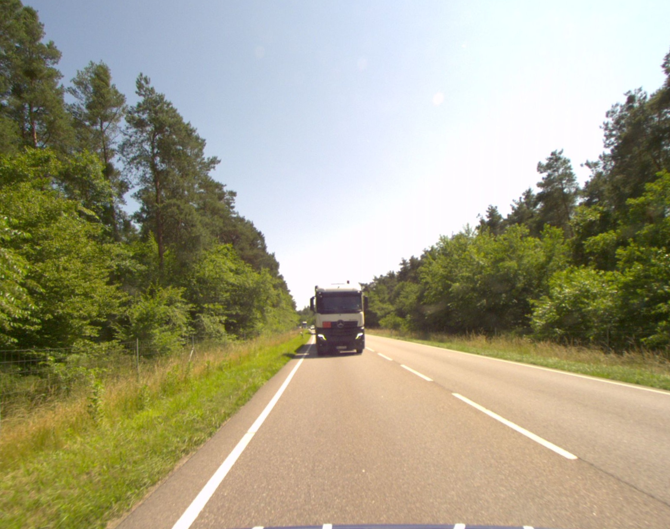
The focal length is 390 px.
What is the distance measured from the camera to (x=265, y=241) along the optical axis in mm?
63979

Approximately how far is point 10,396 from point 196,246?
20240 mm

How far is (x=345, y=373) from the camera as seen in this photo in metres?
13.0

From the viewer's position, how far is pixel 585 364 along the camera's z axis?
1386 cm

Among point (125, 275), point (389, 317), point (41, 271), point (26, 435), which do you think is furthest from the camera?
point (389, 317)

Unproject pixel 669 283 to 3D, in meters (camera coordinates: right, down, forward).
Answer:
(13.78, 0.87, 16.53)

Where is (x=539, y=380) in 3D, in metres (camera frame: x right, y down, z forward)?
(5.50, 3.14, 10.30)

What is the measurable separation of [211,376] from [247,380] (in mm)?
1609

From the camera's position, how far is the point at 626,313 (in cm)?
1577

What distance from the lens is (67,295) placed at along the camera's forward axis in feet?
41.1

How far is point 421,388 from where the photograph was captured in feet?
31.1

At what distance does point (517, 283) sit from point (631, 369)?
20885 mm

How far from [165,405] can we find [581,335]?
19.0m

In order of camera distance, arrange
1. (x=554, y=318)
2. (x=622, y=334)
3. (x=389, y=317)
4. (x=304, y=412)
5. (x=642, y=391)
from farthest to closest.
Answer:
(x=389, y=317)
(x=554, y=318)
(x=622, y=334)
(x=642, y=391)
(x=304, y=412)

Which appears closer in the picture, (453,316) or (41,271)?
(41,271)

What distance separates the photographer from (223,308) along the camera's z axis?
30.8 meters

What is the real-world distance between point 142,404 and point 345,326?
14325 mm

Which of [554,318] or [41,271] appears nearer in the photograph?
[41,271]

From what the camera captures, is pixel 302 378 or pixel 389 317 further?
pixel 389 317

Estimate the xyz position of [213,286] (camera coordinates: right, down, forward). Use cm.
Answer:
(-979, 184, 3147)

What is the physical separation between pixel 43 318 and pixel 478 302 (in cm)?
2745

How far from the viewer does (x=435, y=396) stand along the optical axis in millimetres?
8424

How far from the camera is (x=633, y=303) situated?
18.6 metres
